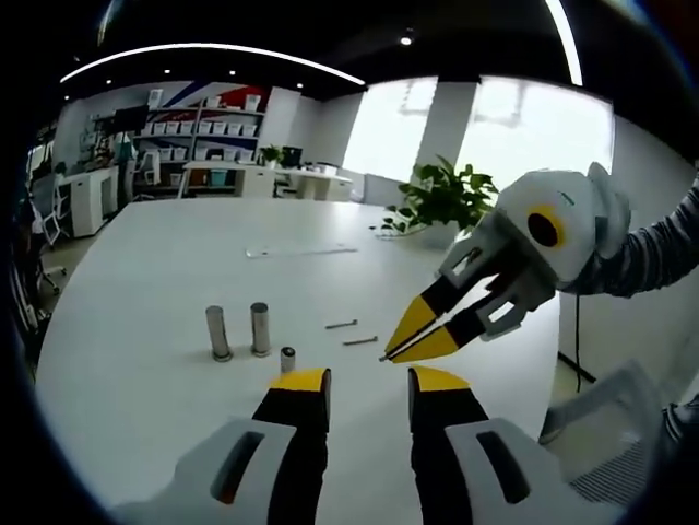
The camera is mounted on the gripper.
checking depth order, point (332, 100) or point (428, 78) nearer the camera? point (428, 78)
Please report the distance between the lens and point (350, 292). about 0.42 metres
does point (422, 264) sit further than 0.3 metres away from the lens yes
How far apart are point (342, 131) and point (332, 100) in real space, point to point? about 1.25 metres
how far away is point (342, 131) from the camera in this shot about 4.34 metres
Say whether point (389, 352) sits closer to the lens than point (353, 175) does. yes
